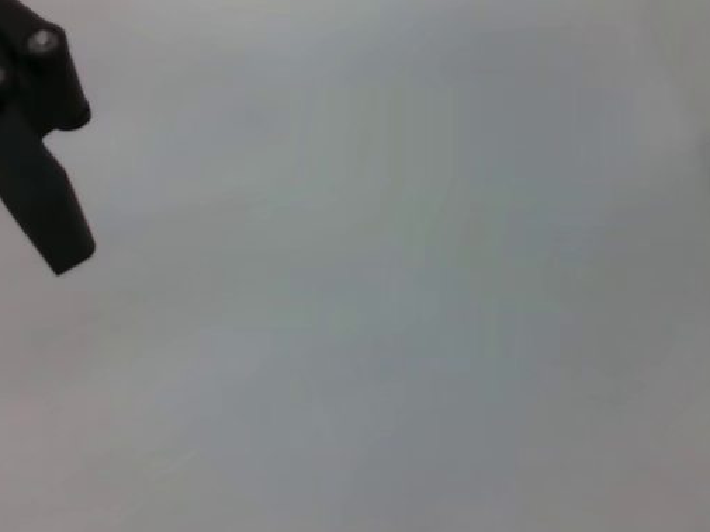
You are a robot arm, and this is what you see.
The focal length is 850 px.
Weighing the spot at pixel (x=385, y=511) against the spot at pixel (x=435, y=107) for camera distance, the nearer is the spot at pixel (x=385, y=511).
In camera coordinates, the spot at pixel (x=640, y=479) has a depth of 21.6 cm.
Relative to the camera, the spot at pixel (x=564, y=508) sits at a depth of 21.5 cm.
From where the picture was taken, the spot at pixel (x=707, y=499) is about 21.1 cm away.
Comparing the spot at pixel (x=93, y=6) with the spot at pixel (x=280, y=187), the object at greater depth is the spot at pixel (x=93, y=6).
